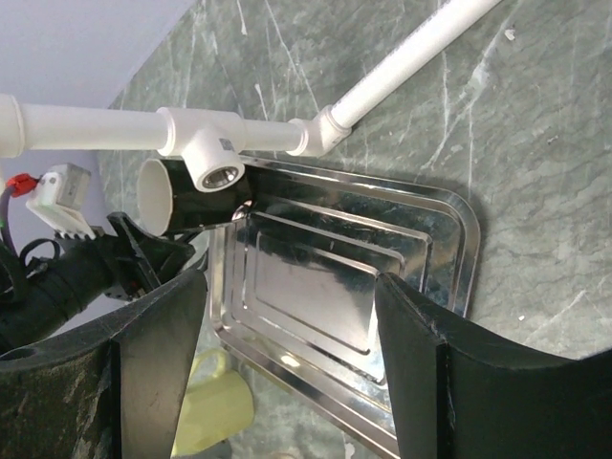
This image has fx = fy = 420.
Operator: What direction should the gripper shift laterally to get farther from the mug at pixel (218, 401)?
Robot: right
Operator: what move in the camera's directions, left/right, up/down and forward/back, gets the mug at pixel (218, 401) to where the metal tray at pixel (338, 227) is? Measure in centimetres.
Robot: 14.2 right, then 21.8 up, then 10.4 back
